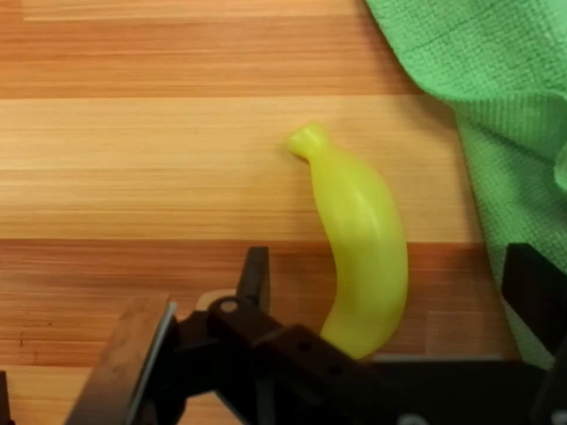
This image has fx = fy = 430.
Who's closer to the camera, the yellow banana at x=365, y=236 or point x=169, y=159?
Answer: The yellow banana at x=365, y=236.
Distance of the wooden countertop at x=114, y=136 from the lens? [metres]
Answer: 0.191 meters.
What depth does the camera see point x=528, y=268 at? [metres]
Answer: 0.133 meters.
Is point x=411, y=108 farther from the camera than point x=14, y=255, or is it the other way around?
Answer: Point x=14, y=255.
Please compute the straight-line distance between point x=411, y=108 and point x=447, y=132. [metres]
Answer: 0.018 meters.
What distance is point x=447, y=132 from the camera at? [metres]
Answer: 0.172 meters.
